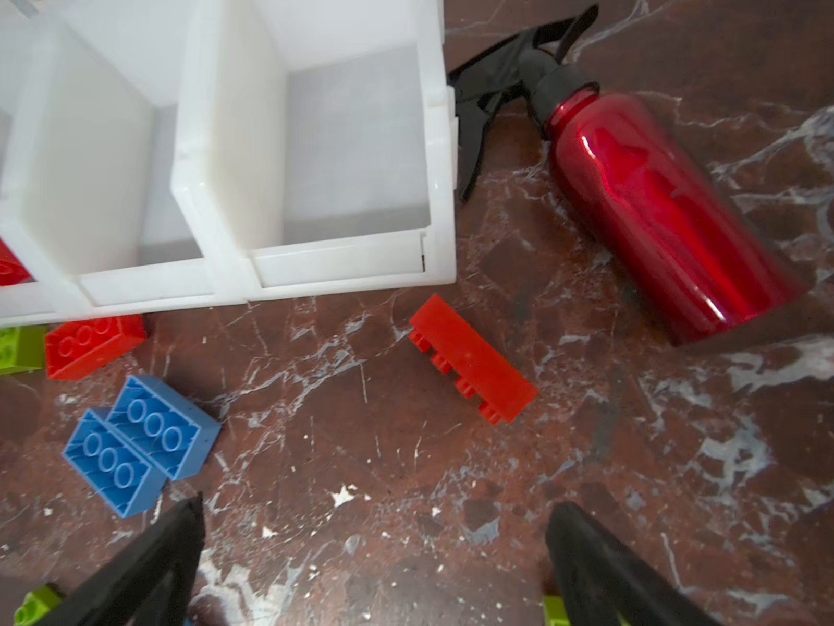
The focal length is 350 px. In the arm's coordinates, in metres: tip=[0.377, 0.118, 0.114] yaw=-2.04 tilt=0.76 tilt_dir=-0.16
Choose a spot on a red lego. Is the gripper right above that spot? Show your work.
Red lego: pixel (473, 357)
Spot straight below the gripper: (419, 462)
Offset right in the image ≈ 0.032 m
Offset up in the image ≈ 0.048 m
Image right, in the arm's axes = (cos(yaw), sin(yaw)) = (cos(-2.04), sin(-2.04)) = (-0.452, -0.892)
Image up, in the arm's axes = (-sin(yaw), cos(yaw)) = (0.892, -0.452)
Move = offset right · image right + offset up · image up = 0.032 · (-0.452, -0.892) + 0.048 · (0.892, -0.452) = (0.028, -0.050) m
Goal = tip + move = (0.377, 0.118) + (0.028, -0.050) = (0.405, 0.068) m
Distance to move = √(0.028² + (-0.050)²) = 0.057 m
Lined up (within 0.02 m)? 0.057 ≥ 0.02, so no
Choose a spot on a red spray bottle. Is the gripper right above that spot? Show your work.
Red spray bottle: pixel (658, 212)
Spot straight below the gripper: (419, 462)
Offset right in the image ≈ 0.111 m
Offset up in the image ≈ 0.100 m
Image right, in the arm's axes = (cos(yaw), sin(yaw)) = (cos(-2.04), sin(-2.04)) = (-0.452, -0.892)
Image up, in the arm's axes = (-sin(yaw), cos(yaw)) = (0.892, -0.452)
Move = offset right · image right + offset up · image up = 0.111 · (-0.452, -0.892) + 0.100 · (0.892, -0.452) = (0.039, -0.144) m
Goal = tip + move = (0.377, 0.118) + (0.039, -0.144) = (0.416, -0.026) m
Distance to move = √(0.039² + (-0.144)²) = 0.149 m
Lined up (within 0.02 m)? 0.149 ≥ 0.02, so no
